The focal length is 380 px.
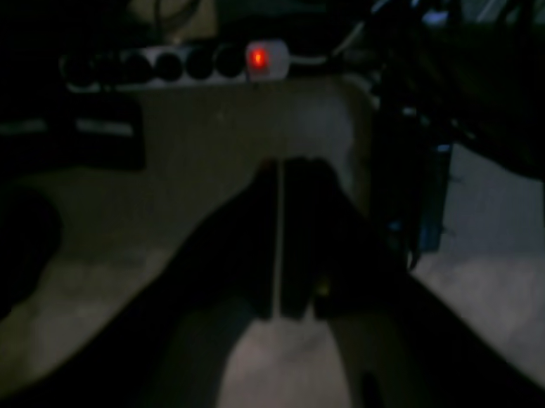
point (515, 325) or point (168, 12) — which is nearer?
point (168, 12)

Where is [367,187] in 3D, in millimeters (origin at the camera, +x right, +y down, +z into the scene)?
(177, -30, 705)

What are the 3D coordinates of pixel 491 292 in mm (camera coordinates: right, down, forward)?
(482, 195, 814)

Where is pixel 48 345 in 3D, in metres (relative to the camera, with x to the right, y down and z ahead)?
(-0.535, 0.339, 0.926)

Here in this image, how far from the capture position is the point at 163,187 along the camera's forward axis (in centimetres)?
74.0

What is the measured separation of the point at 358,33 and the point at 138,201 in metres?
0.500

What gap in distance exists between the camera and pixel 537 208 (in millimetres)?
737

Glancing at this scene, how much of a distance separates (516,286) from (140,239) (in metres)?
0.810

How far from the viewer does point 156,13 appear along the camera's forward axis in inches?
22.85

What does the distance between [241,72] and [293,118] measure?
0.545ft

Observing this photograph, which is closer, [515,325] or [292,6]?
[292,6]

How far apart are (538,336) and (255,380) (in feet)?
2.199

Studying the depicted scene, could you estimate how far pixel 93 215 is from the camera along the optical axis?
781 millimetres

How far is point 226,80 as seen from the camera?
1.735ft

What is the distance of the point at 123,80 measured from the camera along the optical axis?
1.767 feet

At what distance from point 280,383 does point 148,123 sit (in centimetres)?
63.9

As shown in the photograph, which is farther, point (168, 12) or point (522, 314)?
point (522, 314)

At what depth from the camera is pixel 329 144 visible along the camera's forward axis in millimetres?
681

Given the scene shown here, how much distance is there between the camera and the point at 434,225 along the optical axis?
0.671 m

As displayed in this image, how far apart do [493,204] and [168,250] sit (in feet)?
2.165

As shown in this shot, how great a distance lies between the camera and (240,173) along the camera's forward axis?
716mm
